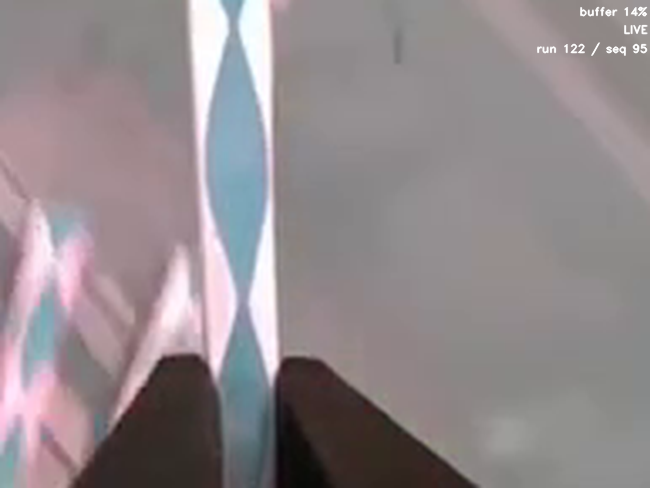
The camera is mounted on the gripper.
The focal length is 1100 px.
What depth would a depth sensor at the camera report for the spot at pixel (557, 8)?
~330 millimeters
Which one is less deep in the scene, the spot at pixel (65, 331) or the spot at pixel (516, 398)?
The spot at pixel (65, 331)
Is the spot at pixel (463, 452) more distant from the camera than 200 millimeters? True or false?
True
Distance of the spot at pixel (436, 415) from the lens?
~279 millimeters
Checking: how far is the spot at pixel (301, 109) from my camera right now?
~285 millimeters
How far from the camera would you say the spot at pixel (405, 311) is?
~284 millimeters
